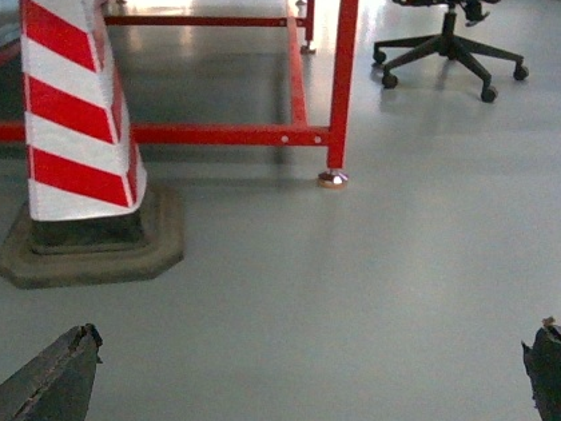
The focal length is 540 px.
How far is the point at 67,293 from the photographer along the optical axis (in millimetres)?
994

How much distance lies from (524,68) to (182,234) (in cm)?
174.5

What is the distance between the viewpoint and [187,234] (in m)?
1.179

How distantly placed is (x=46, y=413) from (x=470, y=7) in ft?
7.679

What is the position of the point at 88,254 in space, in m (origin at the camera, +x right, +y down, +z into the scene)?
(-0.382, 0.088, 1.049)

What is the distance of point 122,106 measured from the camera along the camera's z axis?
1.053 meters

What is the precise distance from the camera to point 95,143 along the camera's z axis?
3.226ft

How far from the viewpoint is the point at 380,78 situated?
7.341ft

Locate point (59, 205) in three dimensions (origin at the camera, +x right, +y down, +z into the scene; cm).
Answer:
(-42.6, -1.0, 101.3)

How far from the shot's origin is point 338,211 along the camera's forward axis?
4.192 ft

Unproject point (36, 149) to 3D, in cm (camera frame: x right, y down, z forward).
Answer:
(-44.9, -11.3, 96.8)

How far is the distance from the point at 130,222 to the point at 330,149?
0.545 m

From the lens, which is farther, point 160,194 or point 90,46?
point 160,194

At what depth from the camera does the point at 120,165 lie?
1.012 m

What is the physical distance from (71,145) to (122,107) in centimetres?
13.4

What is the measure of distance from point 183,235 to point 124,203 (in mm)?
176

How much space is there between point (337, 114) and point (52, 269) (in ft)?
2.391

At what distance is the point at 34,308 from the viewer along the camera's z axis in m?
0.958

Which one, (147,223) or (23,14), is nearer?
(23,14)

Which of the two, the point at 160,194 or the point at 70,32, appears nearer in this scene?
the point at 70,32

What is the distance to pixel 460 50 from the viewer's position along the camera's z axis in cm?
210.9
